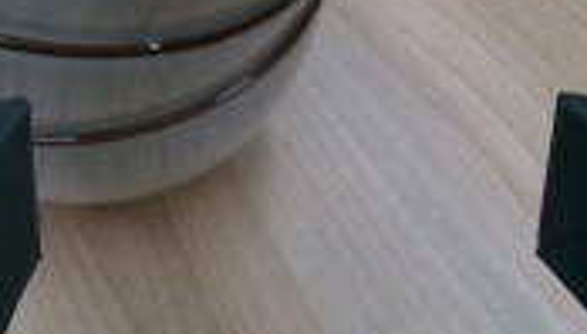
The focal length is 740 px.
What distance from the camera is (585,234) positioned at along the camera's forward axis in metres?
0.095

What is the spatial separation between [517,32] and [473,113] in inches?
1.55

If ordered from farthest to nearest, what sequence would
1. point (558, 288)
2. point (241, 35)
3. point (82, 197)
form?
point (558, 288)
point (82, 197)
point (241, 35)

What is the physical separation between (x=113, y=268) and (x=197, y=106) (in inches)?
2.69

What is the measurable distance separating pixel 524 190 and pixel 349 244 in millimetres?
55

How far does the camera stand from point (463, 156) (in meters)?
0.221

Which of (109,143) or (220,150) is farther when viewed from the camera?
(220,150)

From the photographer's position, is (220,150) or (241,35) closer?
(241,35)

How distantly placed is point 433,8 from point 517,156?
59 mm

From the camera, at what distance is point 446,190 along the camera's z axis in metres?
0.215

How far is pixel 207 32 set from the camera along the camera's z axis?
122mm

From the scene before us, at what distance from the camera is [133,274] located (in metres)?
0.191

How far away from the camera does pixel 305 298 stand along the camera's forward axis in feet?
0.637

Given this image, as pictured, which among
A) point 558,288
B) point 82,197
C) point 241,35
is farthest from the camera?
point 558,288

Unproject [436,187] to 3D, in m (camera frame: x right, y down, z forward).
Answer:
(0.040, 0.005, 0.215)

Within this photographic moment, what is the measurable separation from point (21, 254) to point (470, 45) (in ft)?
0.611

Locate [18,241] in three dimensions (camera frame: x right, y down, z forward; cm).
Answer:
(-3.3, 0.9, 8.7)

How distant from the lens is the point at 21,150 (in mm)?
86

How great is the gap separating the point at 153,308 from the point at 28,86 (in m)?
0.085

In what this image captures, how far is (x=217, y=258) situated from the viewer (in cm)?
19.6

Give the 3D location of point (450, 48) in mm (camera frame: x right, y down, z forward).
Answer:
(50, -39, 241)

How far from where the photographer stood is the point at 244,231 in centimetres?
20.1
